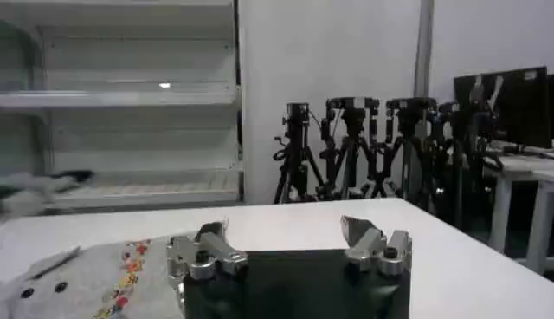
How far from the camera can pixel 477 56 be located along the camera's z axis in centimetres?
175.0

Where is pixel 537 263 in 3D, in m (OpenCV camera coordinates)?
(0.986, 0.379, 1.091)

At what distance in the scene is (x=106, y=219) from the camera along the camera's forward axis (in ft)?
2.185

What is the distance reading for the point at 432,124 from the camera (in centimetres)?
126.8

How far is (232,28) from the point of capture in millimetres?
1355

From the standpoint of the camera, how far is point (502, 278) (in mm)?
417

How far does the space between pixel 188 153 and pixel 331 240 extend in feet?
3.478

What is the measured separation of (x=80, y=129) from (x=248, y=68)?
2.878 ft

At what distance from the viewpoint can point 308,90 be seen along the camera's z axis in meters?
1.641

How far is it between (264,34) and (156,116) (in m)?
0.720

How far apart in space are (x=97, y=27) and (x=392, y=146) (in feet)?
4.890

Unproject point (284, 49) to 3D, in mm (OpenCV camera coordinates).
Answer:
(21, -635, 1584)

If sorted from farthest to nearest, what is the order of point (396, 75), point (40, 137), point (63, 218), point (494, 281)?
point (396, 75) → point (40, 137) → point (63, 218) → point (494, 281)

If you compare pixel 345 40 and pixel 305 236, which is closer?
pixel 305 236

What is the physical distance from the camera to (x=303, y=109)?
1.104 m

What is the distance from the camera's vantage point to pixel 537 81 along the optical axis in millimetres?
1197

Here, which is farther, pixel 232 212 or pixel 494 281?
pixel 232 212

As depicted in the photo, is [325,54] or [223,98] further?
[325,54]

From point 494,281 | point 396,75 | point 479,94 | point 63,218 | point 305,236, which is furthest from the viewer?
point 396,75

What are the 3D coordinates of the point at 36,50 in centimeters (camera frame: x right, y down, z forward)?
(-110.6, -51.7, 128.7)

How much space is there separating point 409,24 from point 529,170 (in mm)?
1035

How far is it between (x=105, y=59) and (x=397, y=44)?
157.7cm

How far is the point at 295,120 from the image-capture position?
1.182 metres
